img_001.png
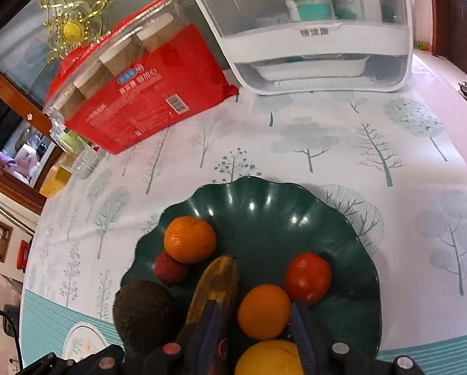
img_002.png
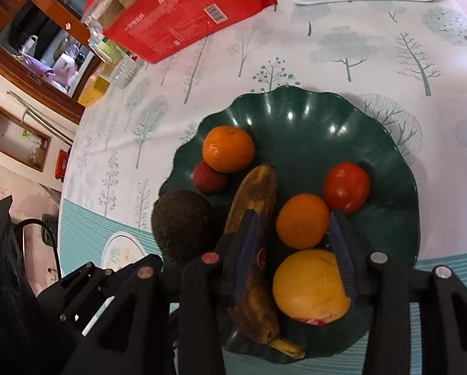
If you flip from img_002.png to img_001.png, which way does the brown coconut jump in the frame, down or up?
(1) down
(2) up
1

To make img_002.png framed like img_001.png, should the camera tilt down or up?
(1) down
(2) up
2

